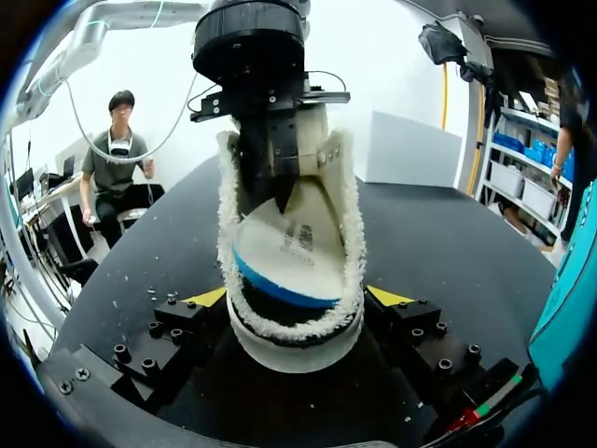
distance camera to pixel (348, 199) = 11 cm
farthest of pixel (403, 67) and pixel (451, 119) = Pixel (451, 119)
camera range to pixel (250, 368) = 8 cm
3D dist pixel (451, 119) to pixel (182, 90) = 249 cm
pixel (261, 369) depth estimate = 8 cm
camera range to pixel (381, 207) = 27 cm
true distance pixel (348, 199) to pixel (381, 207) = 18 cm
